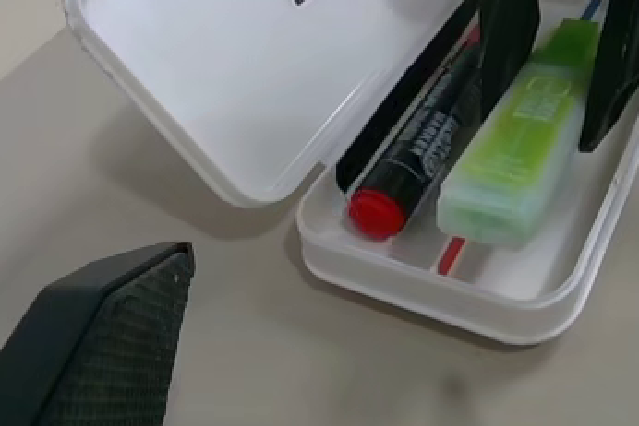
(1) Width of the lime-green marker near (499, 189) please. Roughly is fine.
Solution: about 1 inch
